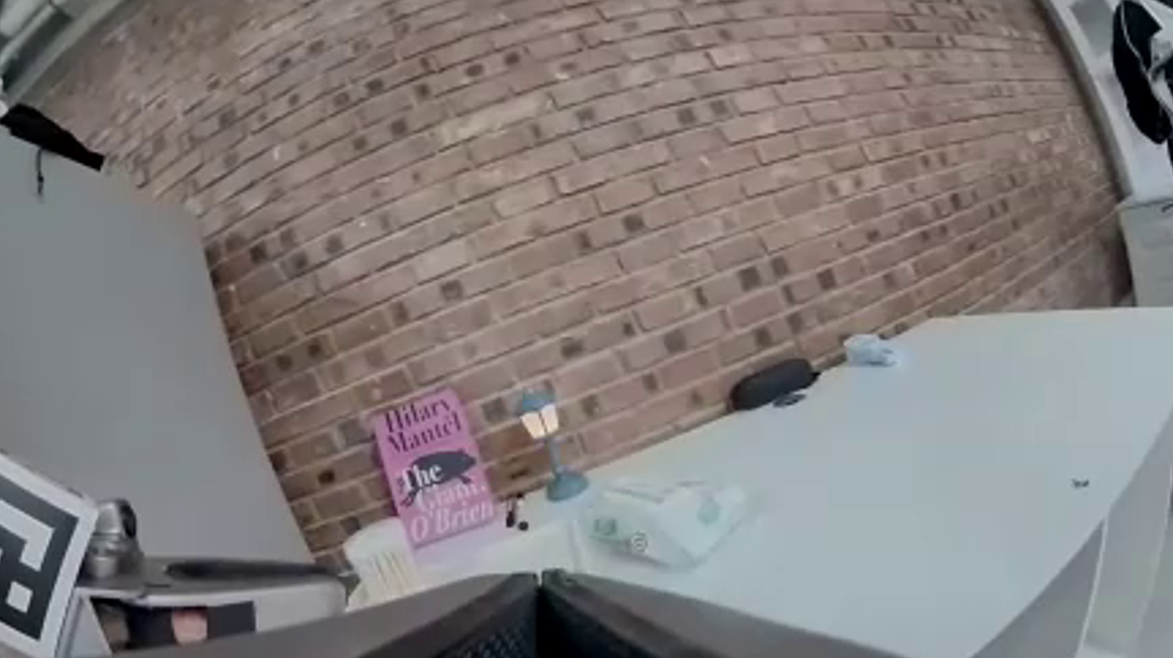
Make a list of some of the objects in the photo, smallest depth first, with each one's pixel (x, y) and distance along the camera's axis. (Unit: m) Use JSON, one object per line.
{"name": "blue lantern lamp", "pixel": [537, 411], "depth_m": 0.645}
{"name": "pink book", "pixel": [436, 482], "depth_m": 0.679}
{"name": "black case", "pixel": [763, 387], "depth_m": 0.693}

